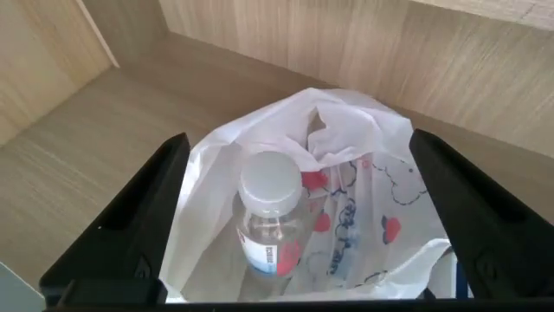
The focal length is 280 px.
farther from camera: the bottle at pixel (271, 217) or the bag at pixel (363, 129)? The bag.
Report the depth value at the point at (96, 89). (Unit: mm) 497 mm.
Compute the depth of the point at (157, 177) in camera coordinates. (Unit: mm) 89 mm.
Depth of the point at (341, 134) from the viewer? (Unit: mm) 331 mm.
